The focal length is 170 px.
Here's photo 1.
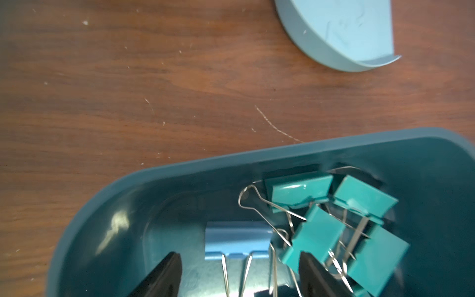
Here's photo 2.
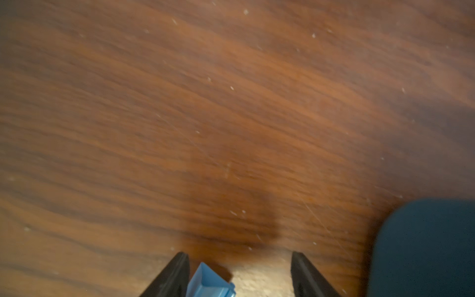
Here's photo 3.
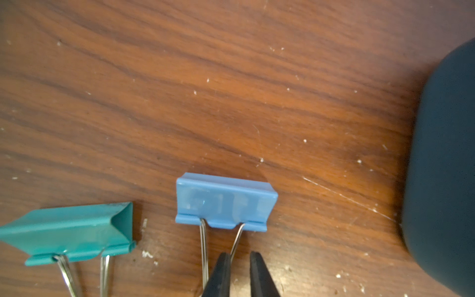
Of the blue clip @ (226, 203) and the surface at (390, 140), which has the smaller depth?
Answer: The blue clip @ (226, 203).
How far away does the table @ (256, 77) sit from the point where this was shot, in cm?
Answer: 10 centimeters.
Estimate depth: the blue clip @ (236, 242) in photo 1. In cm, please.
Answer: 13 centimeters.
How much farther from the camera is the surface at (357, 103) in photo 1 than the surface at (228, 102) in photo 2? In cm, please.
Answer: 6 centimeters.
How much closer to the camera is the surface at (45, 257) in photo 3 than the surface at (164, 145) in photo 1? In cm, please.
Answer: 5 centimeters.
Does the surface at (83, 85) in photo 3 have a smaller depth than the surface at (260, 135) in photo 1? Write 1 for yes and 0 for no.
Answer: 1
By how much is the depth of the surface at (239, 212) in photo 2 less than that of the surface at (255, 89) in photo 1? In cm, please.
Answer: 4 centimeters.
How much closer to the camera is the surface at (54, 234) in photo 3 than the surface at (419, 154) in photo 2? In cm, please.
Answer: 4 centimeters.
